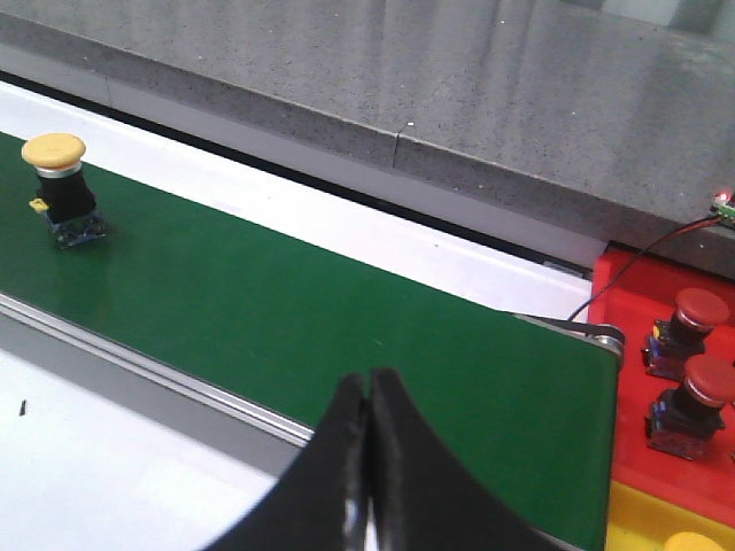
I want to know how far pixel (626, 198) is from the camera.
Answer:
50.1 centimeters
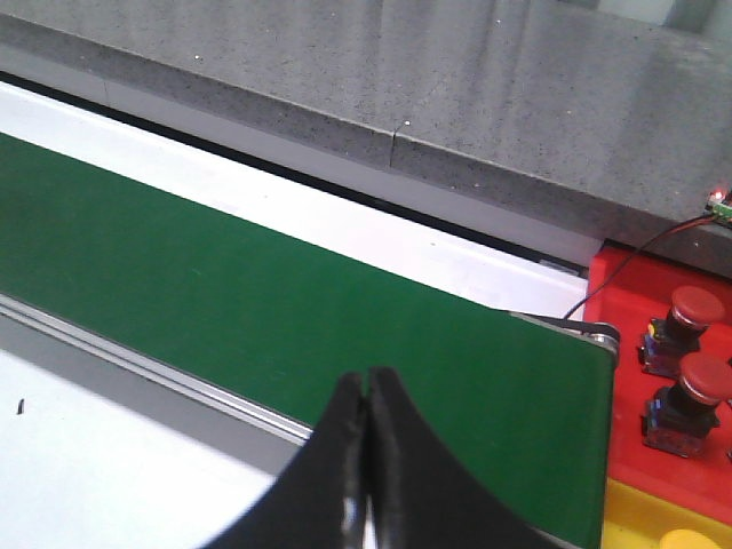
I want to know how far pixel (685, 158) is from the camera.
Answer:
57.6 centimeters
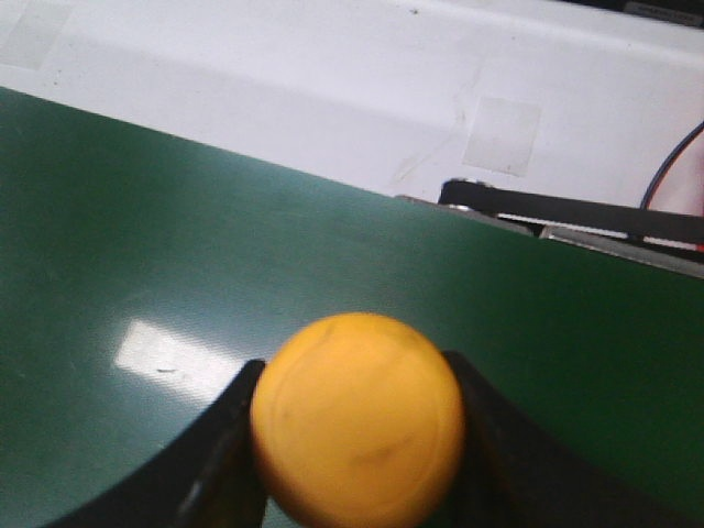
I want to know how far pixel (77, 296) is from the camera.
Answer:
18.3 centimeters
